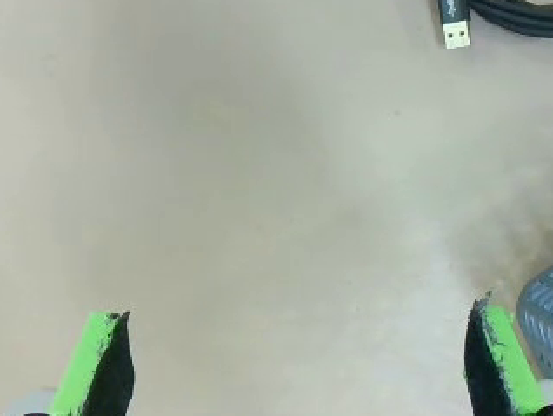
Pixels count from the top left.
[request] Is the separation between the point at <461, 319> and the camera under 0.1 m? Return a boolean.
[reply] False
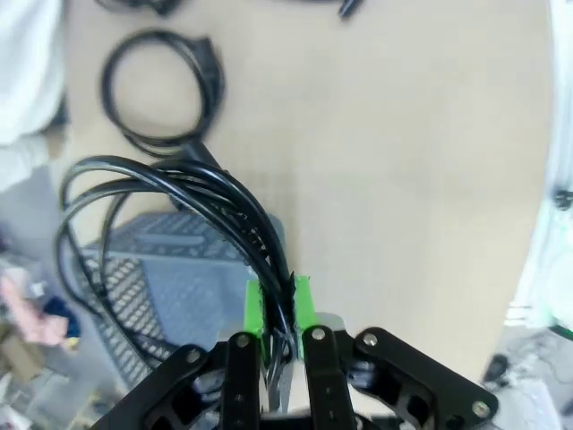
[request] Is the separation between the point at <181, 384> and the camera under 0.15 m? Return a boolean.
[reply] True
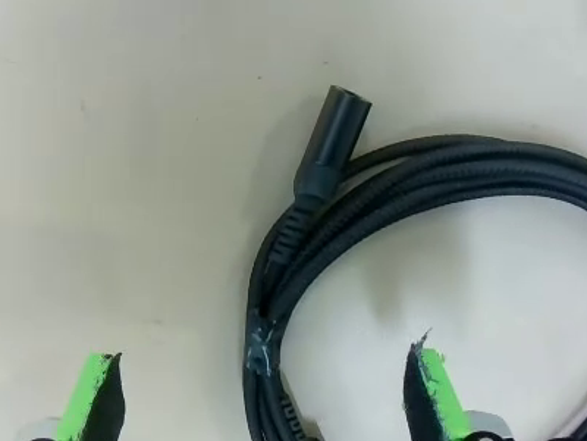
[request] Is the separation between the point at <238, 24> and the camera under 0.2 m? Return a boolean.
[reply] True
